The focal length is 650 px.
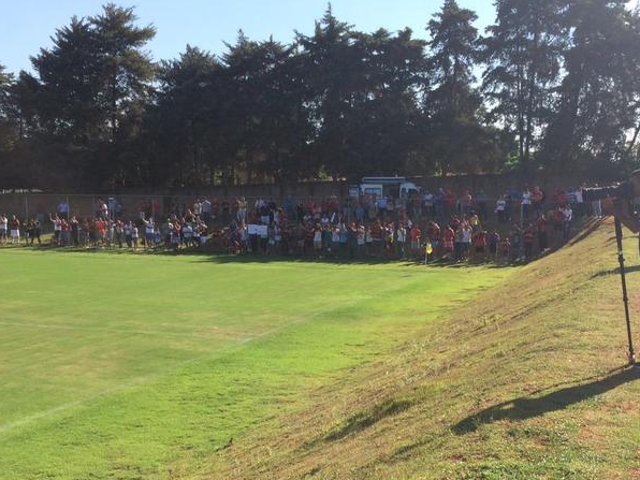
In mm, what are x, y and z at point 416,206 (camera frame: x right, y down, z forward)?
(5295, -1833, 35666)

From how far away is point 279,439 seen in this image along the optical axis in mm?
7555

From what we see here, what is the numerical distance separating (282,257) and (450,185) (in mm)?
18347

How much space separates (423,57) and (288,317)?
35049 millimetres

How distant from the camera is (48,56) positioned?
56597 mm

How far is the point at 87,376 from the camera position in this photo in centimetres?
1090

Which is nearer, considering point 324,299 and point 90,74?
point 324,299

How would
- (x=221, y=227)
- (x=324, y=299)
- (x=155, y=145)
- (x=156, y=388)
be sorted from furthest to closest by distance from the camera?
1. (x=155, y=145)
2. (x=221, y=227)
3. (x=324, y=299)
4. (x=156, y=388)

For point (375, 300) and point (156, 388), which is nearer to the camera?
point (156, 388)

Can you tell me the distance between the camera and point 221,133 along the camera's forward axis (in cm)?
5400

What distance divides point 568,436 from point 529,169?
40.7 meters

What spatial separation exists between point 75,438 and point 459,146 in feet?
128

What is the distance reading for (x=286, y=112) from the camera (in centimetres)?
5123

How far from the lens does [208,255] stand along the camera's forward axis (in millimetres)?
33652

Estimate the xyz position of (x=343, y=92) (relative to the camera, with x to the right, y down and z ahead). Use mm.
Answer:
(1724, -10976, 48364)

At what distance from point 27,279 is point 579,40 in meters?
33.9

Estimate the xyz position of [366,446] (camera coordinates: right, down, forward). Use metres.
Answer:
(0.43, 1.88, 5.90)

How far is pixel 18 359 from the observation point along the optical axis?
39.5ft

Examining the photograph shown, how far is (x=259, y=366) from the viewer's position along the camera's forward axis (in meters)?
11.4

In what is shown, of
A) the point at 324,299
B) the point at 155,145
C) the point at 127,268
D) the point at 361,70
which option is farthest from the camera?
the point at 155,145

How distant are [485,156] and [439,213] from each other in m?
11.6

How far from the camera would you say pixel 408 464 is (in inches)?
189

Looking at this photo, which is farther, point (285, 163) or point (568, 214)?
point (285, 163)
